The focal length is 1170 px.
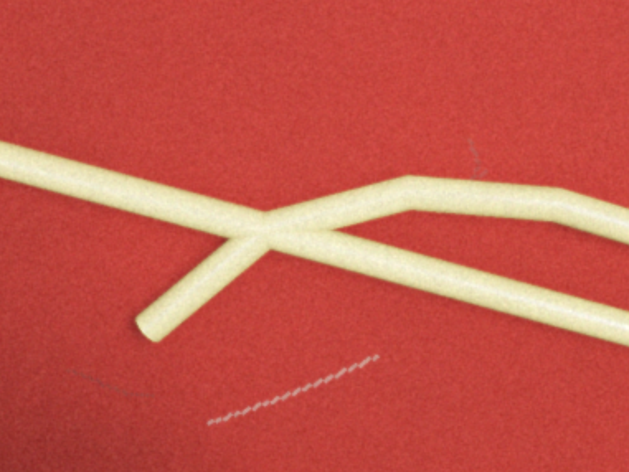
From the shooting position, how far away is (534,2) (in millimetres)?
192

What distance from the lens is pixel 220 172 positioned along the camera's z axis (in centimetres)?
20.3

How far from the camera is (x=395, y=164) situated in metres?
0.200

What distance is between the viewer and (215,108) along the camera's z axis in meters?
0.200

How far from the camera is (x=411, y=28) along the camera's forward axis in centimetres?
19.5

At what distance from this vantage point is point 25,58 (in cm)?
20.1

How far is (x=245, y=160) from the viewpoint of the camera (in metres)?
0.202

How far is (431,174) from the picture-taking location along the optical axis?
20.0 cm

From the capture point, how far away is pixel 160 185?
0.201 m
